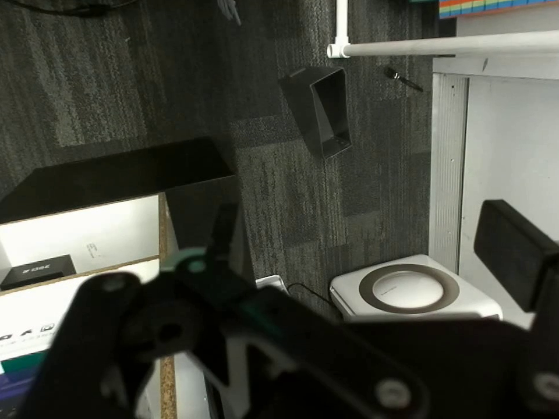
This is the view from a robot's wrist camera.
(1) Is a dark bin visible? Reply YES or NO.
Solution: YES
